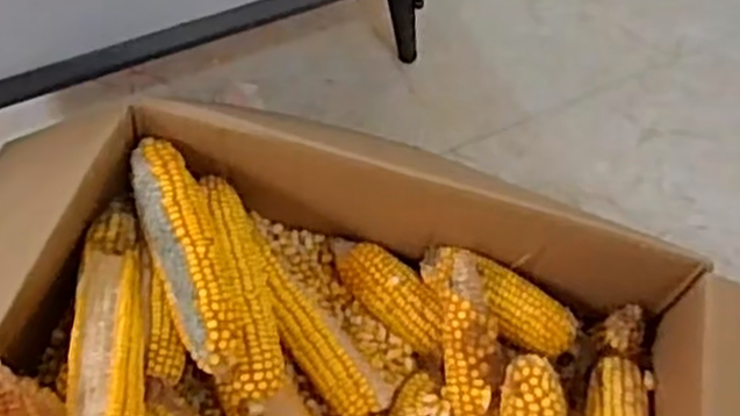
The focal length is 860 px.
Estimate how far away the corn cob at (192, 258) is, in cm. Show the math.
Endpoints: (152, 137), (217, 379)
Real size ≈ 18.3 cm
Apparent size = √((217 − 152)² + (379 − 137)²) = 251 px
Distance from the camera = focal length × real size ÷ apparent size = 860 × 18.3 ÷ 251 = 62.7 cm
